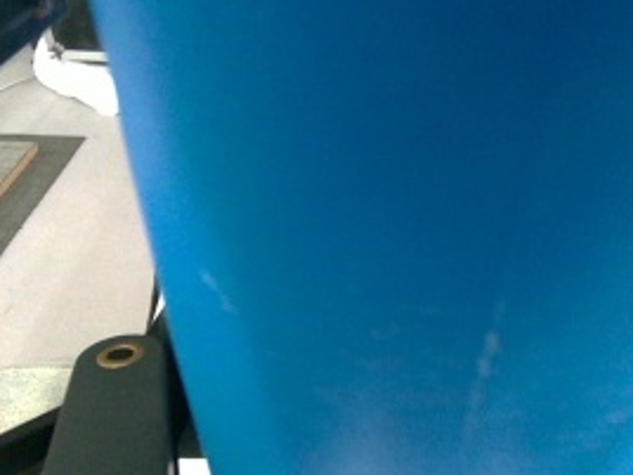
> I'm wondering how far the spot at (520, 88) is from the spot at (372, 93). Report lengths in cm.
1.1 cm
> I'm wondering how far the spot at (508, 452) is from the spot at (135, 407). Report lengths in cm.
5.3 cm
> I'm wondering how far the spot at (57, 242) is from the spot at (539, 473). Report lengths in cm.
135.9 cm
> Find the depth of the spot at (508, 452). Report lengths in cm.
6.3 cm
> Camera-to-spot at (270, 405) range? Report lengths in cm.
6.1 cm
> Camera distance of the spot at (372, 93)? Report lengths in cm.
3.9 cm
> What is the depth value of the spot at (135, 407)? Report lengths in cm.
7.8 cm
